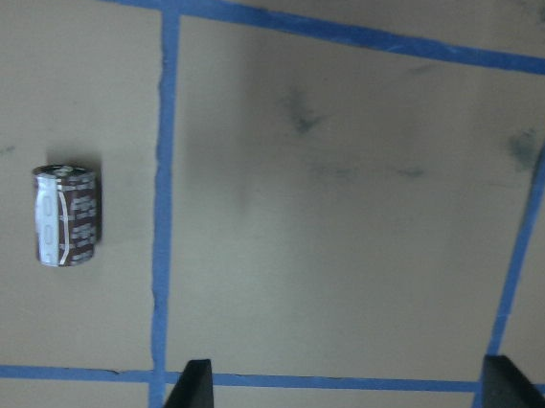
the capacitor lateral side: Left.
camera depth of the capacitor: 232 millimetres.
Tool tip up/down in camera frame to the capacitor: Up.
